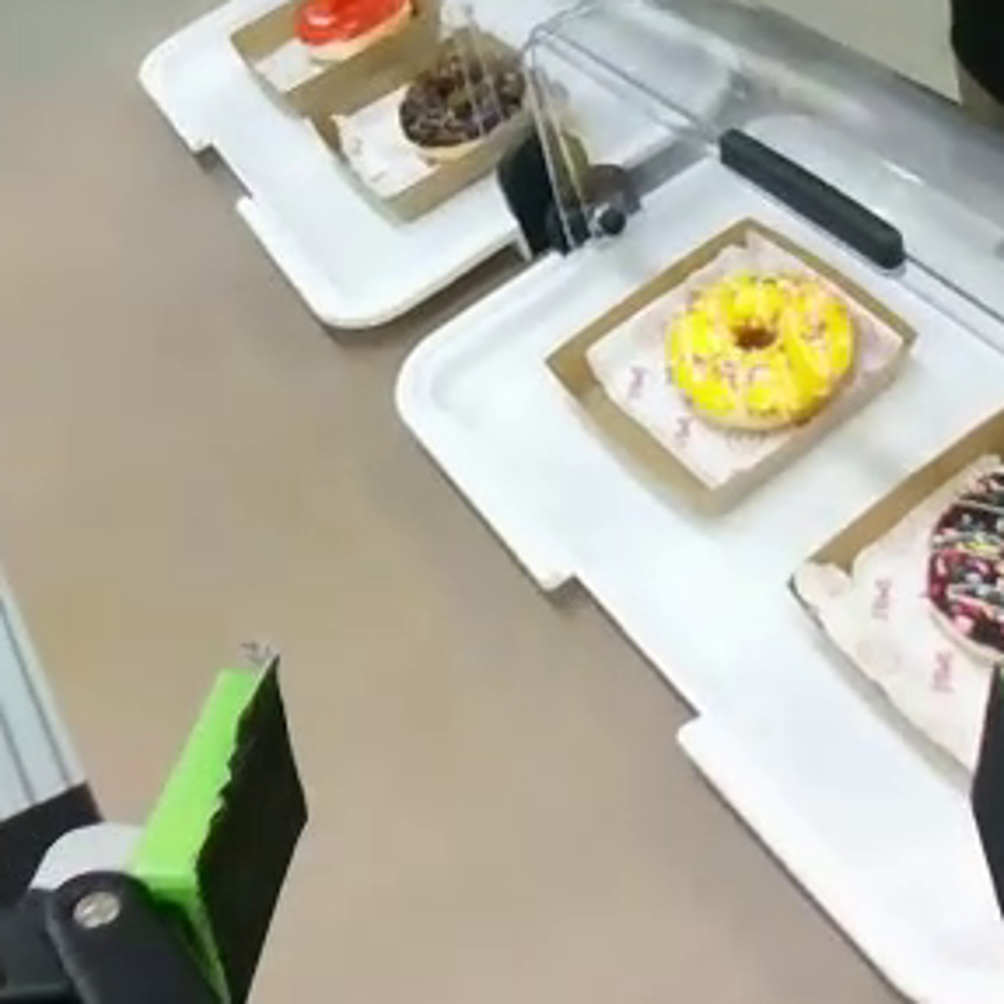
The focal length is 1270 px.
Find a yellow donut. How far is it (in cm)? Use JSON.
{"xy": [764, 341], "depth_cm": 64.4}
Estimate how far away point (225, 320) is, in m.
0.796
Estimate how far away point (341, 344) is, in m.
0.750
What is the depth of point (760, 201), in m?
0.713
